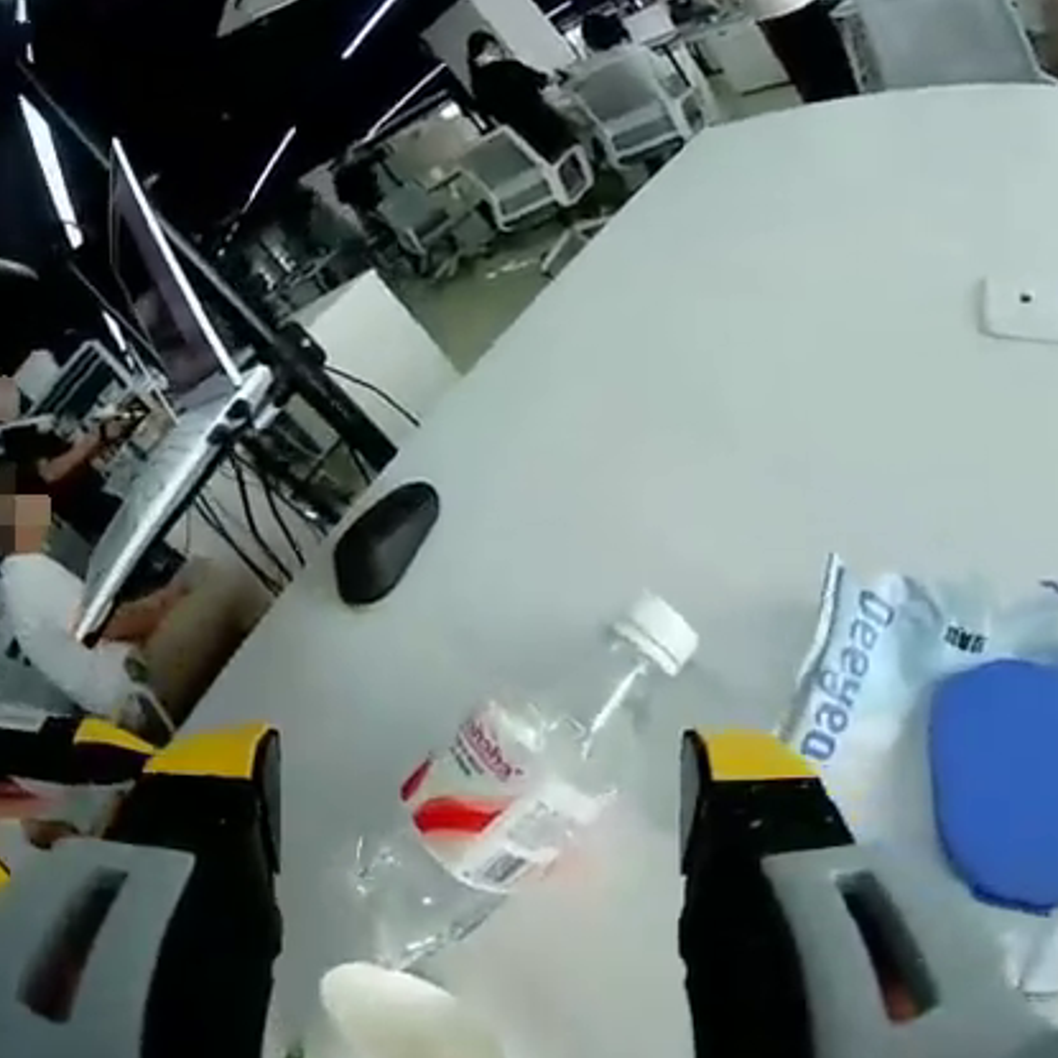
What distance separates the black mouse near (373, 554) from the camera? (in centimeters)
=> 35.3
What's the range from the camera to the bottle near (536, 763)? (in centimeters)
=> 14.9
